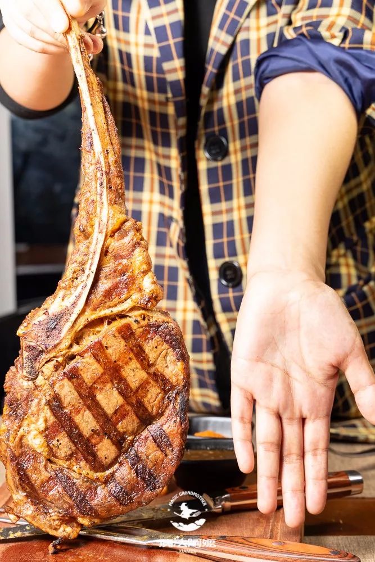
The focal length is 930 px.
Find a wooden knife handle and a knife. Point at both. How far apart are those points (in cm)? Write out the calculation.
Wooden knife handle: pixel (334, 490), depth ≈ 73.0 cm
Knife: pixel (237, 499), depth ≈ 71.1 cm
Offset across the image ≈ 7.7 cm
Depth offset = 73.0 − 71.1 = 1.9 cm
Total distance = √(offset across the image² + depth offset²) = √(7.7² + 1.9²) = 7.9 cm
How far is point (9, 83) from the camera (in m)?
0.835
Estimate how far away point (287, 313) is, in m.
0.688
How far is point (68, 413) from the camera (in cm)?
66.1
